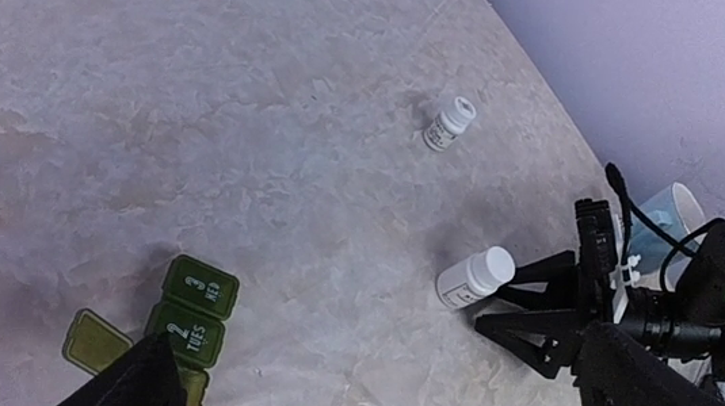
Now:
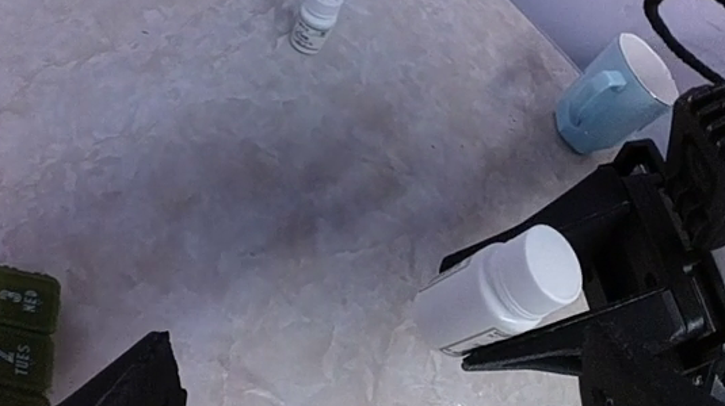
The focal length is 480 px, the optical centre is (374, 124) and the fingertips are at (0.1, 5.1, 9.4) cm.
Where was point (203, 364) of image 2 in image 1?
[332, 375]
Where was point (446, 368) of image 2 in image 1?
out of view
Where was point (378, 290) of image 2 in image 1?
[465, 346]
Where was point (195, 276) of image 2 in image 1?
[336, 304]
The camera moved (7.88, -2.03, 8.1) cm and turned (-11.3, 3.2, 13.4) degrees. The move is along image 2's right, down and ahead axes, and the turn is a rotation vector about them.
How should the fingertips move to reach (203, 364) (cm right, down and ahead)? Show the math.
In image 1: (332, 375)
Lens distortion: too large to triangulate
Depth ≈ 22.2 cm
Right of the camera ≈ -9.1 cm
Down from the camera ≈ 12.8 cm
Offset = (right, down, depth) − fingertips = (-9.1, 12.8, 22.2) − (0.1, 5.1, 9.4) = (-9.2, 7.7, 12.8) cm
Between the fingers? no
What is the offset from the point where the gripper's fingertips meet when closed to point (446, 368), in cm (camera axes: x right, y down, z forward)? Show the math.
In image 1: out of view, so can't triangulate
Depth ≈ 27.7 cm
Right of the camera ≈ 4.6 cm
Down from the camera ≈ 15.7 cm
Offset = (right, down, depth) − fingertips = (4.6, 15.7, 27.7) − (0.1, 5.1, 9.4) = (4.5, 10.6, 18.3) cm
Between the fingers? no
